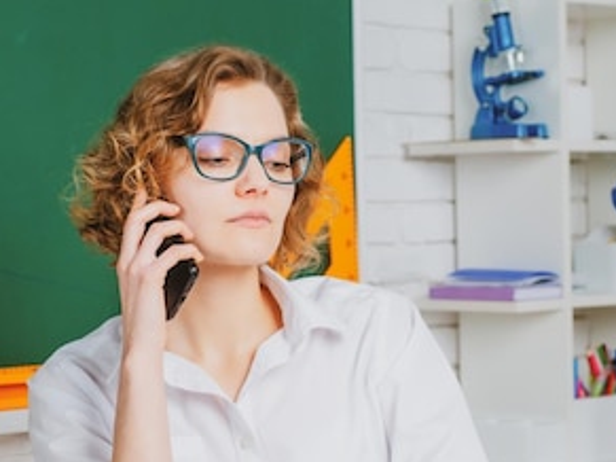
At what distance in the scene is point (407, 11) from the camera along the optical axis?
3.45 m

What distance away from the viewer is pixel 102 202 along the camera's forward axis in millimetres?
2300

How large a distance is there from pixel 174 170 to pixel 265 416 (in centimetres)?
32

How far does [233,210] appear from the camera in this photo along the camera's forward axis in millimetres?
2088

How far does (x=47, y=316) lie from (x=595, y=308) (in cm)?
128

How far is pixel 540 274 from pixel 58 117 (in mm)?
990

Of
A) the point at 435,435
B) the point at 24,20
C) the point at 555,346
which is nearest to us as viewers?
the point at 435,435

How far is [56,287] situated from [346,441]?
0.88 m

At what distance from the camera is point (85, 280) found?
2.97m

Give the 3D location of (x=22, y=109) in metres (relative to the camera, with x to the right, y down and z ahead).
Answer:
(-0.45, -0.19, 2.88)

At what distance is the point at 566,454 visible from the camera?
133 inches

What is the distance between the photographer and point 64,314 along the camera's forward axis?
116 inches

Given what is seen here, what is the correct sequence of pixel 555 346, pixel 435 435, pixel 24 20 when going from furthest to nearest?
pixel 555 346
pixel 24 20
pixel 435 435

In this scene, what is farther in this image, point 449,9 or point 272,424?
point 449,9

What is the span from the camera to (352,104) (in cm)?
334

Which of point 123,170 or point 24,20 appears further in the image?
point 24,20

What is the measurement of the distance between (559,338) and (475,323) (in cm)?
19

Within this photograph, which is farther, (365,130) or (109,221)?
(365,130)

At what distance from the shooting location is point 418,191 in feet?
11.5

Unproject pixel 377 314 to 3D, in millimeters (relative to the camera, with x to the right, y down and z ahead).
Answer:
(86, 103, 2265)

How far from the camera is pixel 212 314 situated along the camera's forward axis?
2.22m

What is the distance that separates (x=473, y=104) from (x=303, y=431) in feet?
4.67

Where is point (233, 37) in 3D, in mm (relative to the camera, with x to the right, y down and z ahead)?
(-128, -334, 3167)
